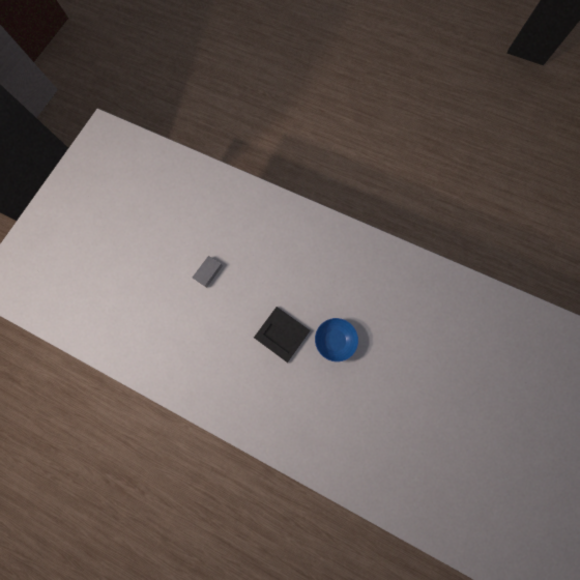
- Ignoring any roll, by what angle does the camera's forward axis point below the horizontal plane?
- 77°.
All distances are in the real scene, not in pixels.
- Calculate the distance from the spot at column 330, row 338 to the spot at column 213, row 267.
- 0.338 meters.
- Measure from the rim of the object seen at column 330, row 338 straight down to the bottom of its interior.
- 0.028 meters.
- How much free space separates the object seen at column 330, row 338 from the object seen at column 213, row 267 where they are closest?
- 0.289 meters.
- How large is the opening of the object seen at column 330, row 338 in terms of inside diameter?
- 0.098 meters.
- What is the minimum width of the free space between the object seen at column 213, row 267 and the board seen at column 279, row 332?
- 0.173 meters.
